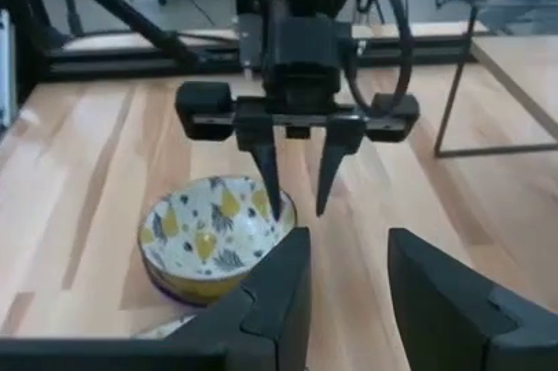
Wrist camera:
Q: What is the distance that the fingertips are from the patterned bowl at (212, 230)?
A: 0.303 meters.
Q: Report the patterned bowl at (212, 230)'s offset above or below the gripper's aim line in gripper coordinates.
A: Down 0.136 meters.
